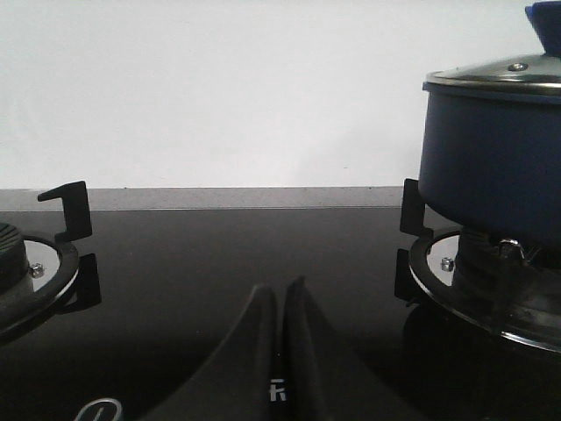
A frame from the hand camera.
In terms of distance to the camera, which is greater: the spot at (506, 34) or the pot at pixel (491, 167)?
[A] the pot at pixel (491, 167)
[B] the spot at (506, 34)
[B]
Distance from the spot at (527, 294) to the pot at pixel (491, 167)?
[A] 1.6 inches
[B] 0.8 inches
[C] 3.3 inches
[C]
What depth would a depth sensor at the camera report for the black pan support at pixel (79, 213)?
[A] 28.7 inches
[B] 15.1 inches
[B]
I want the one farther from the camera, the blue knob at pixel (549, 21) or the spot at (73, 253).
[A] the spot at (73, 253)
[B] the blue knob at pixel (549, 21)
[A]
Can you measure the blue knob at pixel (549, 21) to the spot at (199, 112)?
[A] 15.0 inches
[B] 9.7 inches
[A]
